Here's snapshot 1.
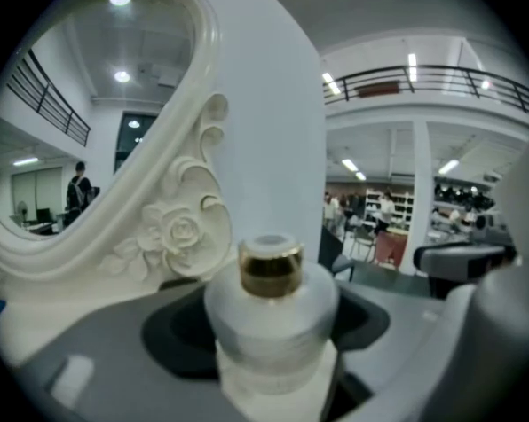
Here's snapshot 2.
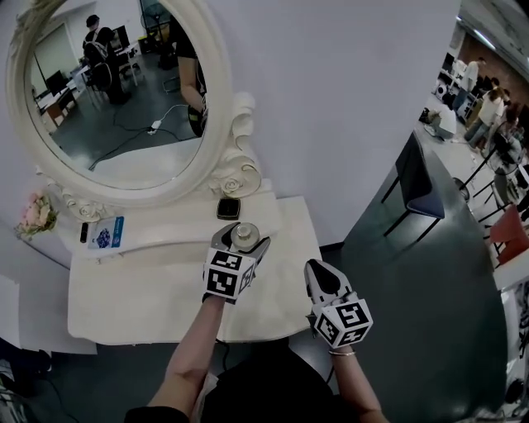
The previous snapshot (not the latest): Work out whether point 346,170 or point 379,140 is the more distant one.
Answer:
point 346,170
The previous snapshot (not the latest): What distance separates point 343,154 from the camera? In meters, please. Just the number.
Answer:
3.41
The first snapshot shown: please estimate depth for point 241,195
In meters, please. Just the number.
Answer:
0.32
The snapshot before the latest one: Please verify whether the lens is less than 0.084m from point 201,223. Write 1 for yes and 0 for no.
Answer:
0
